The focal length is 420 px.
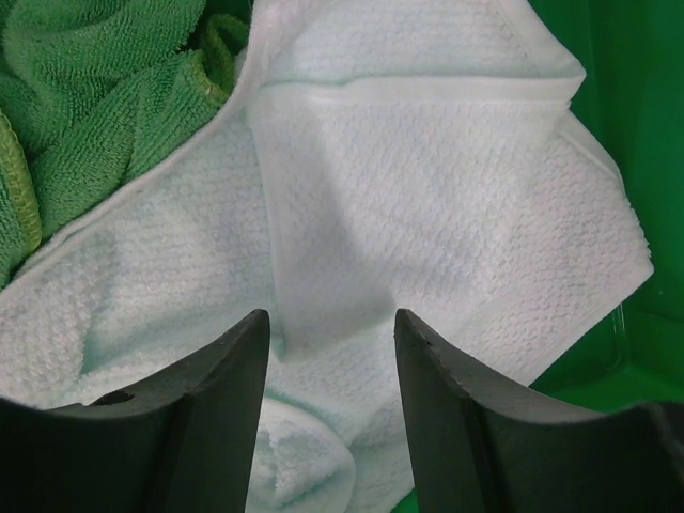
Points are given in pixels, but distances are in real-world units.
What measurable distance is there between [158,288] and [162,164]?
0.052 metres

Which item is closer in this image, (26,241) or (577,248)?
(26,241)

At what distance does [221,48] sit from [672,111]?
6.84 inches

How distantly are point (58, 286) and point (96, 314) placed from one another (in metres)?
0.016

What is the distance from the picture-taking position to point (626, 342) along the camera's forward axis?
20.9 cm

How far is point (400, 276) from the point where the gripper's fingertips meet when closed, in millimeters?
42

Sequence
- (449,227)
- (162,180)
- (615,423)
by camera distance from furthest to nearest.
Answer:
1. (449,227)
2. (162,180)
3. (615,423)

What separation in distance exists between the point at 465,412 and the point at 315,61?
0.471ft

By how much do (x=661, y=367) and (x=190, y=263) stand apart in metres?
0.217

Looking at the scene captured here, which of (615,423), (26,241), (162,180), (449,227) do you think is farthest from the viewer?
(449,227)

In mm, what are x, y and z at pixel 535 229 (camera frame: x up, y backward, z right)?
(14, -191, 89)

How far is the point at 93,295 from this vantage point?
0.501 ft

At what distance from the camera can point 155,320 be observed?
16.4 cm

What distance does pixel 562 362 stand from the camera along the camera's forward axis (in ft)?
0.682

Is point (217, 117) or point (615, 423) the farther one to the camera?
point (217, 117)

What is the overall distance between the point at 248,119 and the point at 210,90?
40 mm

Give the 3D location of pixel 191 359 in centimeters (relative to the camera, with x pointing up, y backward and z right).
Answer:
(-2.3, -9.5, -3.4)

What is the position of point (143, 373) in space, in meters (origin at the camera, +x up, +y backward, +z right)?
(-0.043, -0.159, -0.076)

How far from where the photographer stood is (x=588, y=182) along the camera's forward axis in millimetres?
185

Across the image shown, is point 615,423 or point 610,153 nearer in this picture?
point 615,423

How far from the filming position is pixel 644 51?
16.7 centimetres

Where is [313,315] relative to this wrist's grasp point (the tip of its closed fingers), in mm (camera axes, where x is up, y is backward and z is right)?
(-3, -26, -8)

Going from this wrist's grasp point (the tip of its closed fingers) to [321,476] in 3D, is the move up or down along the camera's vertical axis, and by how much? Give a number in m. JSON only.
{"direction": "down", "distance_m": 0.069}

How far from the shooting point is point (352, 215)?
0.570 feet

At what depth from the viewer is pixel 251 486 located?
16.8 cm

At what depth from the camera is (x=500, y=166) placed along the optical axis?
0.591 ft

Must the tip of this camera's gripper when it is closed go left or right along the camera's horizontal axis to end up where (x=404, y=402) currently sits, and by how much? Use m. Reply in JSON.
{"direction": "right", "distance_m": 0.023}
